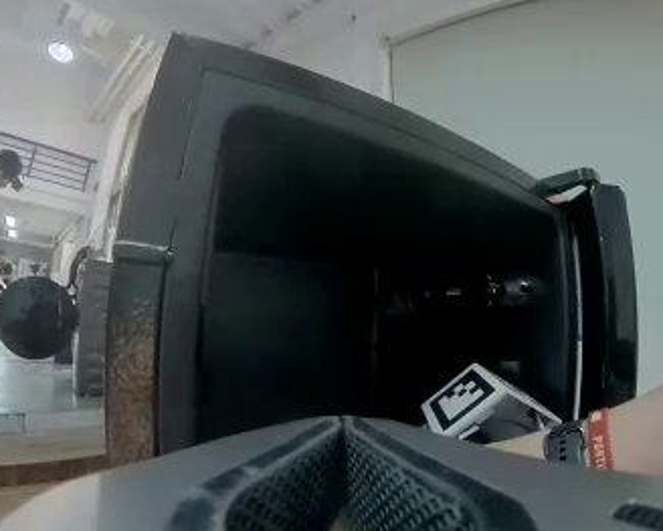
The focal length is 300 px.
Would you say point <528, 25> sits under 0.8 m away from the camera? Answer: no
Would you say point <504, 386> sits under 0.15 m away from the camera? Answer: no
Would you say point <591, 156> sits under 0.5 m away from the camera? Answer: no
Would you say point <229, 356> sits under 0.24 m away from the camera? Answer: no
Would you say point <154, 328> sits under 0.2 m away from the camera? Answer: yes
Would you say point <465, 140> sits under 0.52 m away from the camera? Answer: yes
